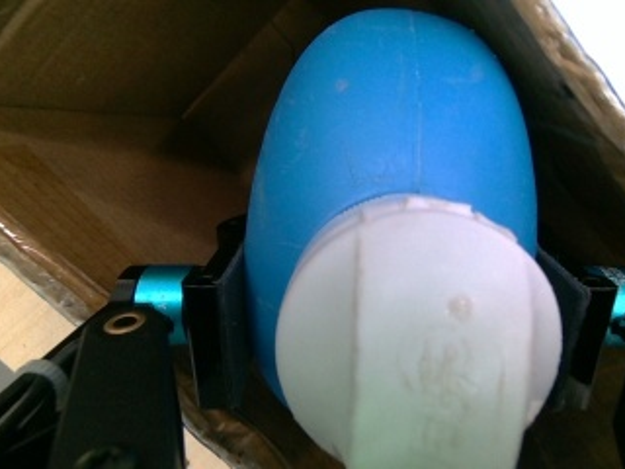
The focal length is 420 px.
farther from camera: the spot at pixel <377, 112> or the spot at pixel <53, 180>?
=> the spot at pixel <53, 180>
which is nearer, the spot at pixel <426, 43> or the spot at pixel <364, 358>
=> the spot at pixel <364, 358>
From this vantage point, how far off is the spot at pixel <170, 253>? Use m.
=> 0.108 m
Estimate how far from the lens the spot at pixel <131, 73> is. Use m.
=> 0.147 m
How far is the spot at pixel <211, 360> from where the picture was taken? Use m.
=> 0.075 m
